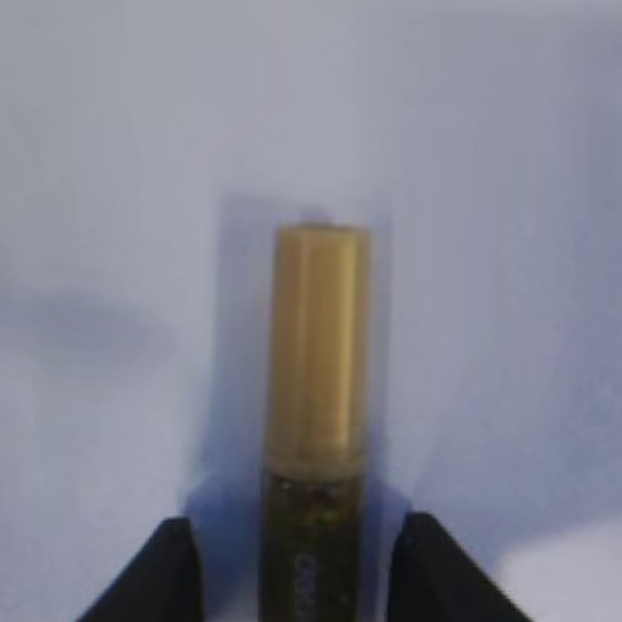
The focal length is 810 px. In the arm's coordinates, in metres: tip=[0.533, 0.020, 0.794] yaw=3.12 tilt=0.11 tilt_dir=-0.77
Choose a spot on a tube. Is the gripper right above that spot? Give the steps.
Tube: pixel (311, 501)
Going straight down, the gripper lands at: (290, 539)
Error right in the image: about 0.003 m
Error up in the image: about 0.011 m
Image right, in the arm's axes = (cos(yaw), sin(yaw)) = (cos(3.12), sin(3.12)) = (-1.000, 0.022)
Image up, in the arm's axes = (-sin(yaw), cos(yaw)) = (-0.022, -1.000)
Move = error right * image right + error up * image up = 0.003 * (-1.000, 0.022) + 0.011 * (-0.022, -1.000) = (-0.003, -0.011) m
Goal = tip + move = (0.533, 0.020) + (-0.003, -0.011) = (0.530, 0.009) m
Distance to move = sqrt((-0.003)^2 + (-0.011)^2) = 0.011 m
Lined up (within 0.02 m)? 0.011 < 0.02, so yes
